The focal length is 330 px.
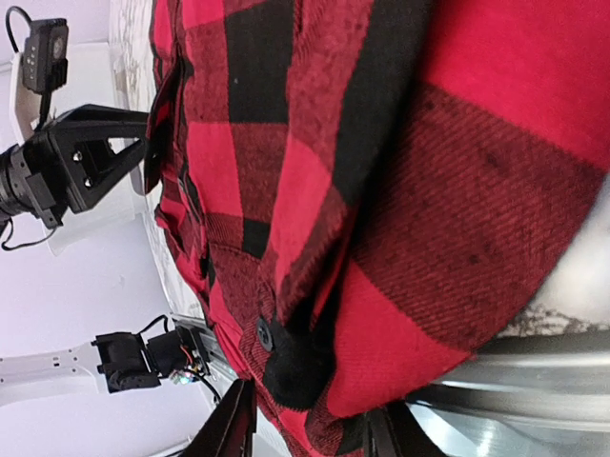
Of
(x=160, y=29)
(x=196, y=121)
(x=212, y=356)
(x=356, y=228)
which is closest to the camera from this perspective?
(x=356, y=228)

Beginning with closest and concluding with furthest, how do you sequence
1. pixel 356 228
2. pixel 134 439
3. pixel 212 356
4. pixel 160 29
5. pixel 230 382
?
pixel 356 228
pixel 160 29
pixel 230 382
pixel 212 356
pixel 134 439

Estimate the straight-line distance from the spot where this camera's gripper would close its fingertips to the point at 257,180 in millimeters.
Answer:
69

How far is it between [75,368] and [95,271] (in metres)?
0.31

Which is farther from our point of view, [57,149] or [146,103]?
[146,103]

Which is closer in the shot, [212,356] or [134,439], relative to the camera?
[212,356]

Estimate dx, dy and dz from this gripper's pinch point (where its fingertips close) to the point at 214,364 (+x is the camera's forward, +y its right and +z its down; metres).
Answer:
(0.263, -0.098, 0.111)

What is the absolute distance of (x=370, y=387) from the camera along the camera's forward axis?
0.07 metres

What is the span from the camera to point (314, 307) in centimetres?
7.4

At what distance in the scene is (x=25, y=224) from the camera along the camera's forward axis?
0.54m

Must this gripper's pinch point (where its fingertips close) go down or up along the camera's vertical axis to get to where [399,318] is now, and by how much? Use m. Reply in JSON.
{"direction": "up", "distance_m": 0.034}

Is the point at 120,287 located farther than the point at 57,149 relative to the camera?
Yes

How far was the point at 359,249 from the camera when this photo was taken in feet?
0.20

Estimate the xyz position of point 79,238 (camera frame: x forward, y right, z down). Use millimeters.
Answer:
(416, -324, 19)

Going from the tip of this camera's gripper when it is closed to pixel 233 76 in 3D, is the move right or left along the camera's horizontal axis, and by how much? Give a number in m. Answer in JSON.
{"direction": "left", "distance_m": 0.022}

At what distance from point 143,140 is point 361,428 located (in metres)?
0.22

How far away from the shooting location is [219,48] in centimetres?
9.8

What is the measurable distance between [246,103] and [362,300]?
0.07 meters

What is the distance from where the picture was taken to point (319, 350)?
79 mm

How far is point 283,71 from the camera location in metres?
0.08

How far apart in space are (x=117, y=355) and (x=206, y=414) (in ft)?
1.24

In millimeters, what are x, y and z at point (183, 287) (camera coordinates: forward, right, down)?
(383, -140, 75)

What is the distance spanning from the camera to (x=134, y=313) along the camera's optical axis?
0.65 metres

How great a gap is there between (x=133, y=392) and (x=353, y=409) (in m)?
0.69

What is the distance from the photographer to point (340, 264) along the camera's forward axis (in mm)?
66

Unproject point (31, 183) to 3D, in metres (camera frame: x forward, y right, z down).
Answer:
(0.173, -0.182, -0.029)

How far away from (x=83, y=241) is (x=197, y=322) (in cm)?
39.6
